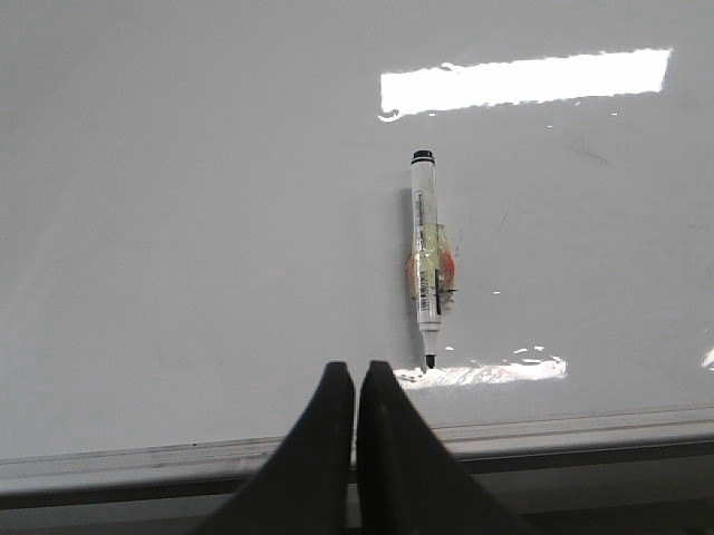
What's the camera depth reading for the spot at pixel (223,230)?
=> Approx. 36.3 centimetres
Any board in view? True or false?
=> True
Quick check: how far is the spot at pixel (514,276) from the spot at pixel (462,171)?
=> Approx. 8.1 centimetres
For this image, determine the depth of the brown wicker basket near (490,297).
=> I can't answer that: there isn't a brown wicker basket in the photo.
